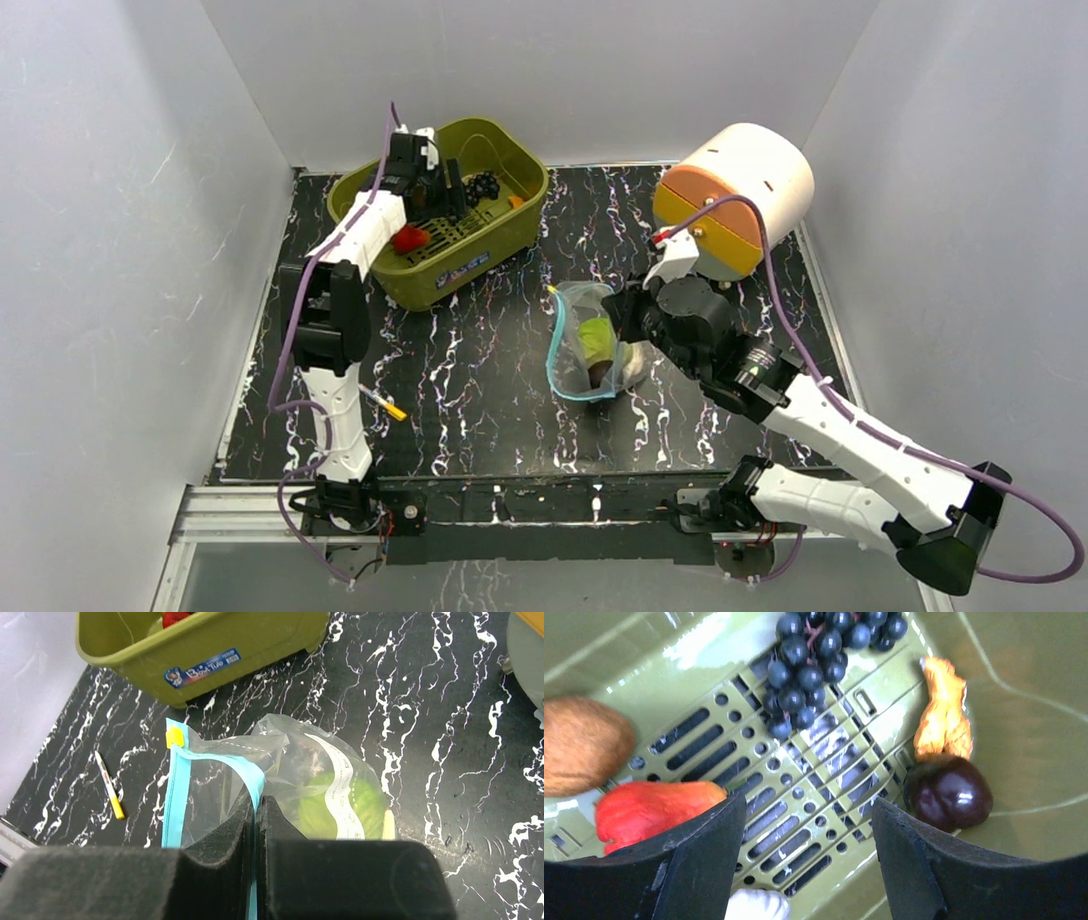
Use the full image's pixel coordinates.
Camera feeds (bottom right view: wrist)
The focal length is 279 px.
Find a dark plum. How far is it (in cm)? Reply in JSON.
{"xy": [948, 793], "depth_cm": 20.1}
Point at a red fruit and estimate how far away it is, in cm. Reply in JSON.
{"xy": [650, 809], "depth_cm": 16.0}
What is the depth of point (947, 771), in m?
0.205
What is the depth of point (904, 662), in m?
0.236
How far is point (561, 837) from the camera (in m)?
0.199
